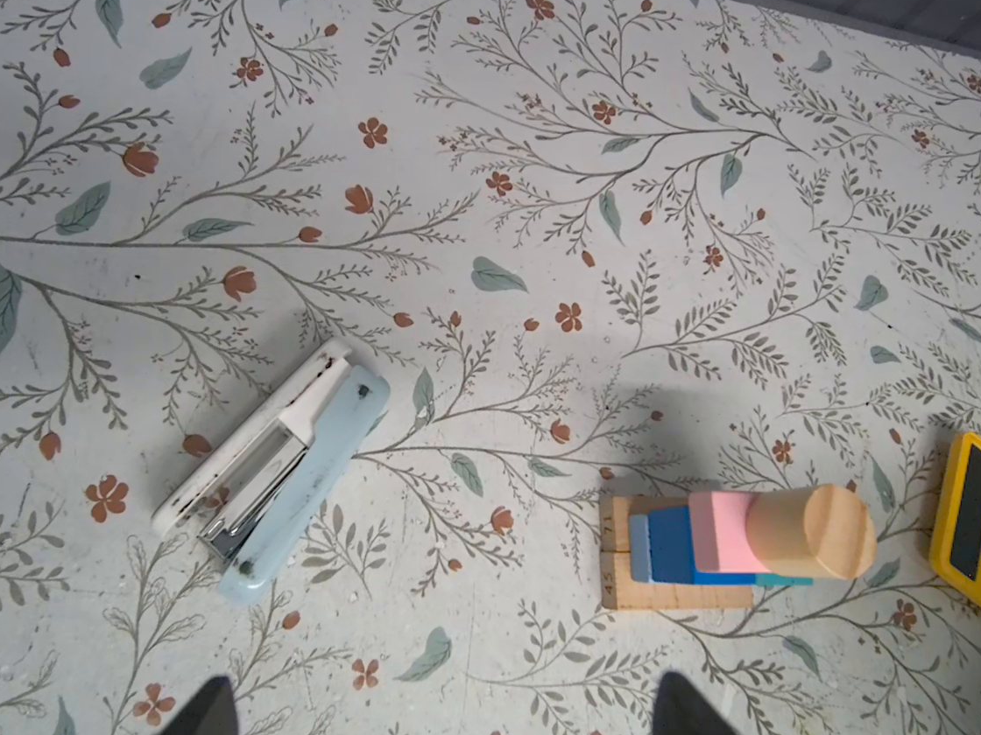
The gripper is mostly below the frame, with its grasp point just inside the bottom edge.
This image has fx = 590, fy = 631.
(1) Which direction and how far sideways to align the fingertips with the pale blue-and-white stapler at (271, 469) (inches)? Roughly is fine.
Solution: About 3 inches left, I think.
(2) Let me know the depth of the pale blue-and-white stapler at (271, 469). In inches, please. Roughly is fine.
Solution: Looks like 9 inches.
